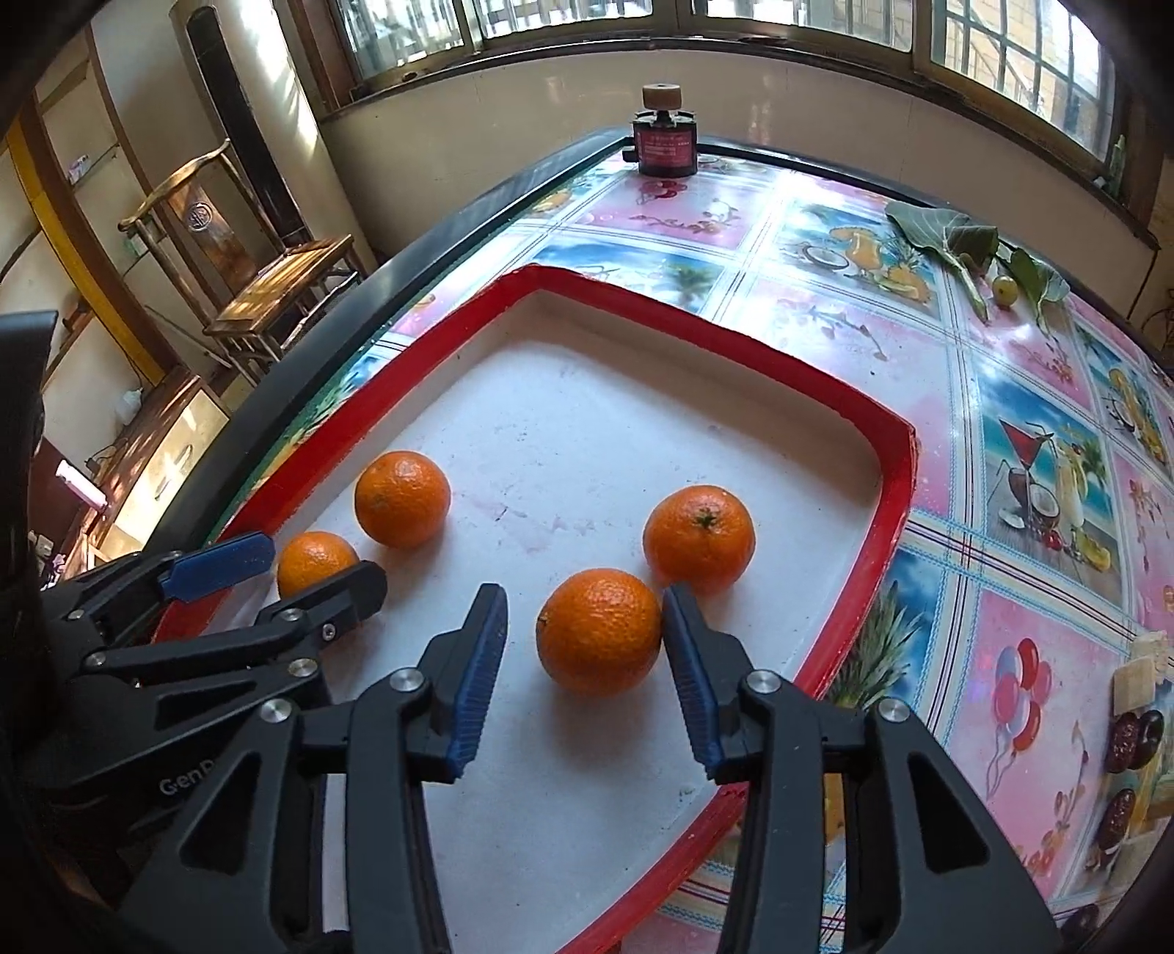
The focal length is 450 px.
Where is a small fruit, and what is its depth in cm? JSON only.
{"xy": [596, 630], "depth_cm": 10.1}
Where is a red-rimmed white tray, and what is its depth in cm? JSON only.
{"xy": [564, 398], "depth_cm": 18.8}
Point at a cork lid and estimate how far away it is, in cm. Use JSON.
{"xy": [670, 100], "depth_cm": 26.2}
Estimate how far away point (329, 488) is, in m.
0.178
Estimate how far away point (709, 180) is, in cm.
30.9
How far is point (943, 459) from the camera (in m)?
0.148
